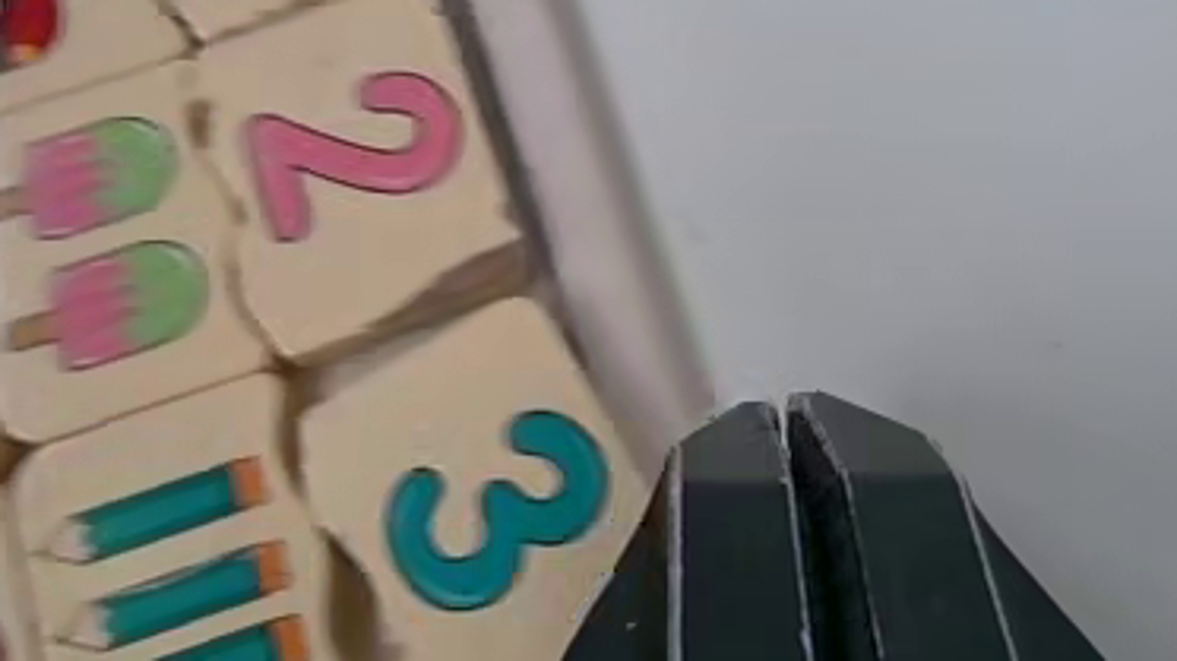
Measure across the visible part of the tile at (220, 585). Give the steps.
Real size: about 2.9 cm
Edge pixels: (42, 633), (324, 558)
Size in the image = sqrt((324 - 42)^2 + (633 - 558)^2) = 292 px
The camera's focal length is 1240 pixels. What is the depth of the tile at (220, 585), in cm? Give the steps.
Distance = focal length * real size / size in the image = 1240 * 2.9 / 292 = 12.3 cm
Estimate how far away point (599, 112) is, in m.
0.135
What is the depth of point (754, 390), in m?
0.128
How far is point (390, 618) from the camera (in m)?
0.119
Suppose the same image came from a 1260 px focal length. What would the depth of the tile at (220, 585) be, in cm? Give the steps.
Distance = focal length * real size / size in the image = 1260 * 2.9 / 292 = 12.5 cm
